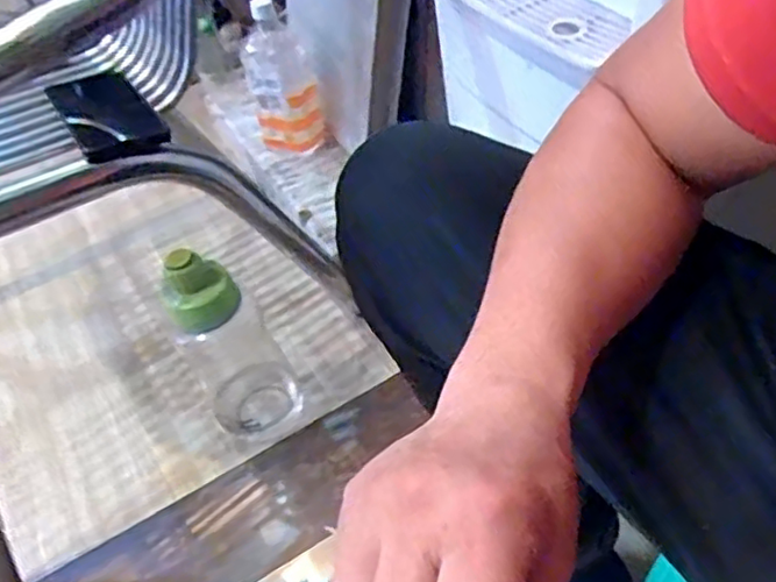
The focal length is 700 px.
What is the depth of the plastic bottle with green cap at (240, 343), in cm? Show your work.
Endpoints: (181, 248), (272, 431)
Physical size ≈ 23.5 cm
Size in the image = √((272 - 181)² + (431 - 248)²) = 204 px
Distance from the camera = focal length × physical size / size in the image = 700 × 23.5 / 204 = 80.6 cm
